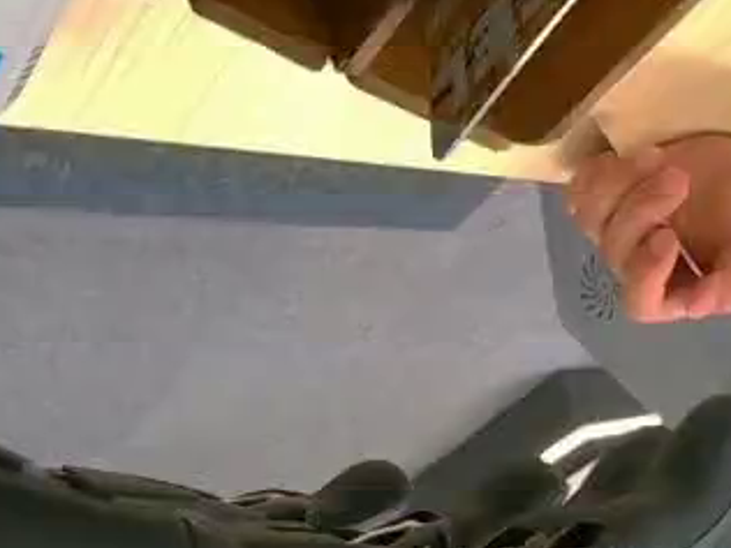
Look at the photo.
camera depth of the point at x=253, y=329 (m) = 2.33
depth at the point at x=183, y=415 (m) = 2.64
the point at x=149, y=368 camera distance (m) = 2.34
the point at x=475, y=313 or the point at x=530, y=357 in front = point at x=475, y=313
